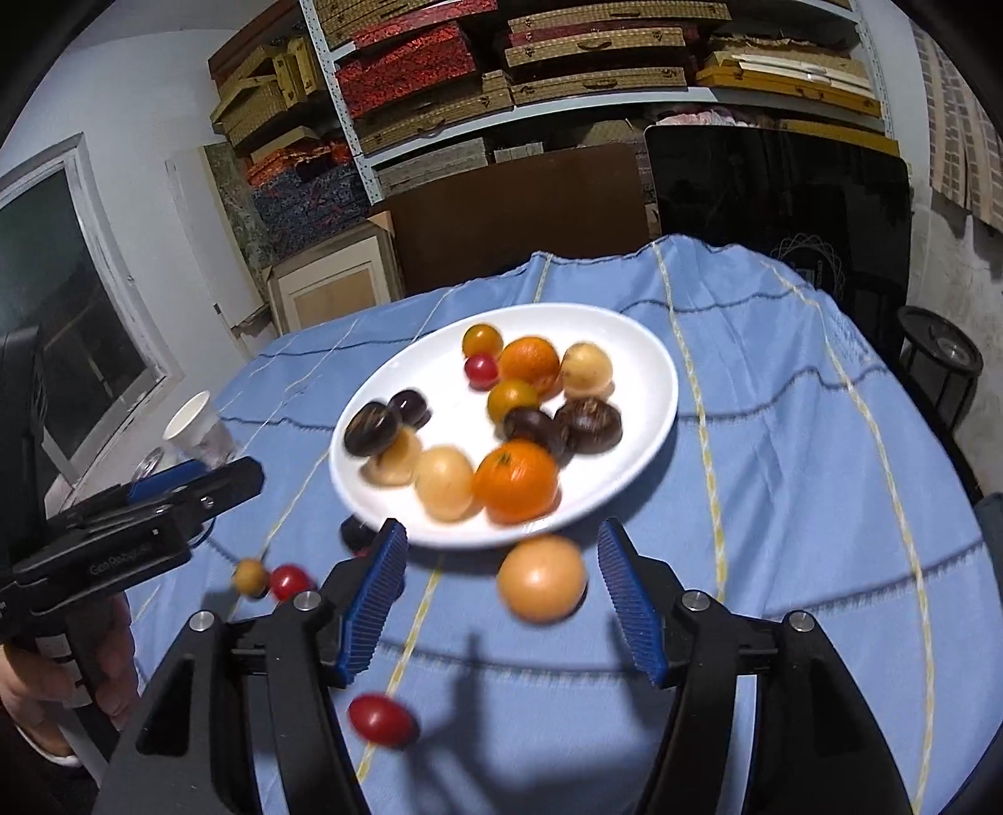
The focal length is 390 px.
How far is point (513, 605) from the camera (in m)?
0.171
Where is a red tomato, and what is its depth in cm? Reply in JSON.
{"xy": [384, 723], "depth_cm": 12.9}
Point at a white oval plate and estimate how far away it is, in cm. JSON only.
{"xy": [430, 366], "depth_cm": 35.9}
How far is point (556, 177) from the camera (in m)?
0.983
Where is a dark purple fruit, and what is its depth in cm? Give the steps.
Pixel: (370, 431)
Endpoints: (358, 456), (385, 404)
Span in the image = √((385 - 358)² + (456 - 404)²) = 59 px
Real span ≈ 3.8 cm
Distance from the camera = focal length × real span / span in the image = 390 × 3.8 / 59 = 25.1 cm
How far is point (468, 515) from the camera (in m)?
0.223
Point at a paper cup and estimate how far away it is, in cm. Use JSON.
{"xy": [196, 431], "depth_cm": 30.9}
